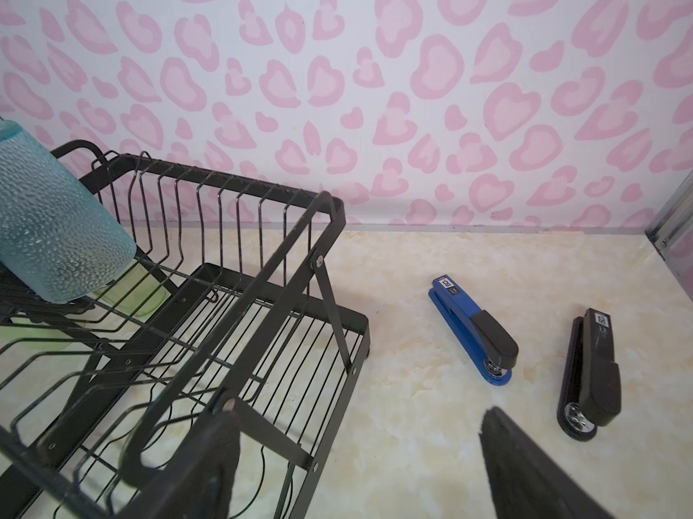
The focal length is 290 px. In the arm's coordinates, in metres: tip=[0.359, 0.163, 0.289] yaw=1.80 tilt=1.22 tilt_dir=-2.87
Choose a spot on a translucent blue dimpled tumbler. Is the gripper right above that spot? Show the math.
Translucent blue dimpled tumbler: pixel (14, 195)
Going straight down, the gripper lands at: (386, 511)
Gap right in the picture ≈ -0.233 m
Gap up in the picture ≈ 0.143 m
Picture right, in the arm's axes = (cos(yaw), sin(yaw)) = (cos(1.80), sin(1.80)) = (-0.227, 0.974)
Picture up, in the arm's axes = (-sin(yaw), cos(yaw)) = (-0.974, -0.227)
Move = gap right * picture right + gap up * picture up = -0.233 * (-0.227, 0.974) + 0.143 * (-0.974, -0.227) = (-0.086, -0.259) m
New position = tip + move = (0.359, 0.163) + (-0.086, -0.259) = (0.273, -0.096) m
Length of the move = sqrt((-0.086)^2 + (-0.259)^2) = 0.273 m
Lined up (within 0.02 m)? 0.273 >= 0.02, so no
